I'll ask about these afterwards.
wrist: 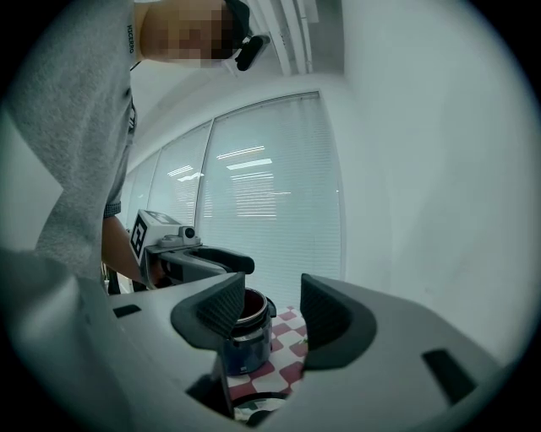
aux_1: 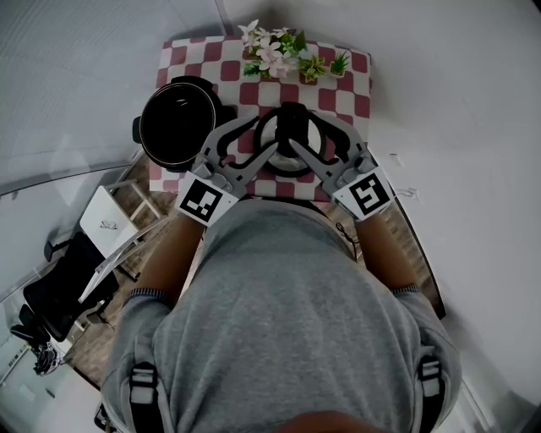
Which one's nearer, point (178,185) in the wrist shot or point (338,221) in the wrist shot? Point (338,221) in the wrist shot
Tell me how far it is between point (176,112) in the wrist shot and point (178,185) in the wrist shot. 164.8 cm
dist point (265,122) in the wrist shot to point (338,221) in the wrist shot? 94.0 cm
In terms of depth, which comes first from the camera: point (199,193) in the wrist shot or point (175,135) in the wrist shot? Point (199,193) in the wrist shot
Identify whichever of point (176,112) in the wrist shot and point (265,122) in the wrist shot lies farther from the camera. Point (176,112) in the wrist shot
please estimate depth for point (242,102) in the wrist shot 102.6 cm
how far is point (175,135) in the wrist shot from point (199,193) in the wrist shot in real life 119.9 cm
